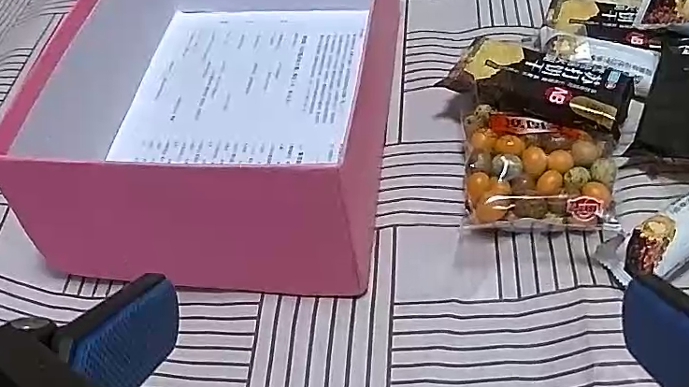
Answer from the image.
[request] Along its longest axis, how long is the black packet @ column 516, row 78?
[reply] That's around 11.5 centimetres.
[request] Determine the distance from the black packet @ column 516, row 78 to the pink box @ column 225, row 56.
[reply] Approximately 24.5 centimetres.
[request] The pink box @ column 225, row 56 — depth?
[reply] The camera is 56.0 centimetres from the pink box @ column 225, row 56.
